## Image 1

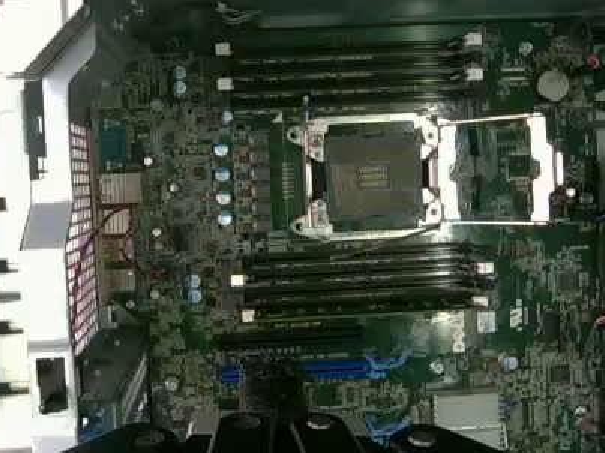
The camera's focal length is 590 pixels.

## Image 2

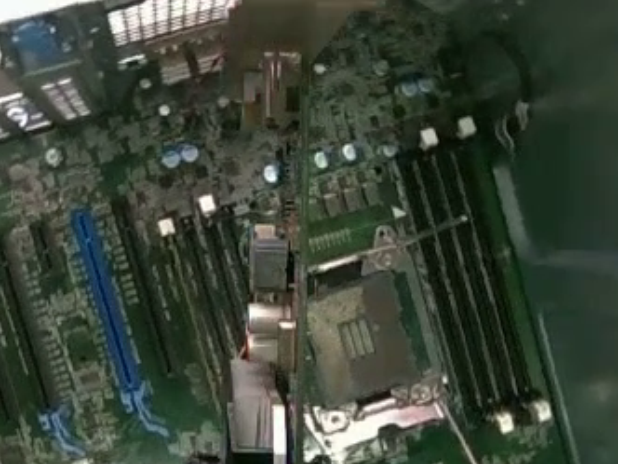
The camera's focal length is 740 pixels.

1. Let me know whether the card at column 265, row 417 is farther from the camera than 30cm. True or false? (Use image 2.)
False.
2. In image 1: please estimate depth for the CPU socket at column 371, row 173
36.4cm.
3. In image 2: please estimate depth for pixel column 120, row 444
35.2cm.
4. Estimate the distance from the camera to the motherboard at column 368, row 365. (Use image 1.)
36.9cm.
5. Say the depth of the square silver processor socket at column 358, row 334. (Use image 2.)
37.6cm.
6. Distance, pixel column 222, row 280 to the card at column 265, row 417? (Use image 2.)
22.3cm.
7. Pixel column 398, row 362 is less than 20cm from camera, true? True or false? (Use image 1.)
False.
